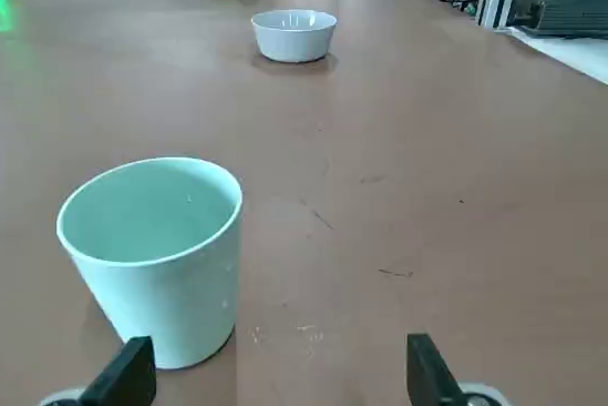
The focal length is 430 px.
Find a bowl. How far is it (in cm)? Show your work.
Pixel: (292, 36)
Endpoints: (256, 36), (331, 36)
Size in pixels = 331 − 256 = 75 px
True size ≈ 10.1 cm
Distance from the camera = focal length × true size / size in pixels = 430 × 10.1 / 75 = 57.9 cm
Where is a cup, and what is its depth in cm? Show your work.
Pixel: (147, 232)
Endpoints: (121, 166), (226, 338)
Size in pixels = √((226 − 121)² + (338 − 166)²) = 202 px
True size ≈ 10.0 cm
Distance from the camera = focal length × true size / size in pixels = 430 × 10.0 / 202 = 21.3 cm
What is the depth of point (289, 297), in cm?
24.8
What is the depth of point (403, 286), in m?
0.26
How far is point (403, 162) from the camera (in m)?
0.38
